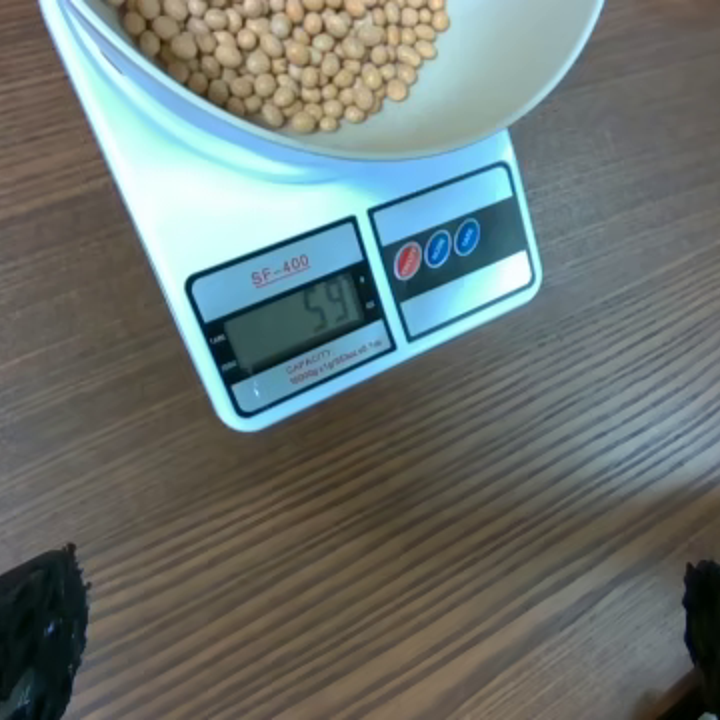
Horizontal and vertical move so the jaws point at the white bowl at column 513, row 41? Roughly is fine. 4 cm to the right, 7 cm up
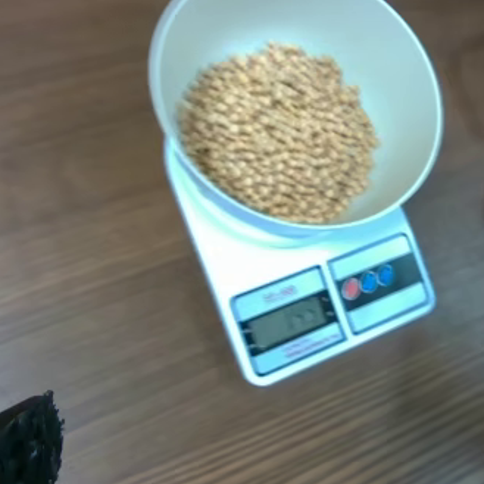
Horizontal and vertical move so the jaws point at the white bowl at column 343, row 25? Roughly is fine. 3 cm to the right, 7 cm up
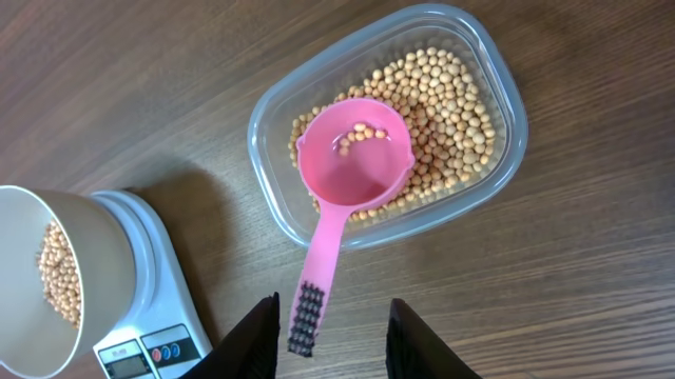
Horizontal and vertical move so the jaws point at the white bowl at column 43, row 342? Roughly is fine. 28 cm to the left, 20 cm down
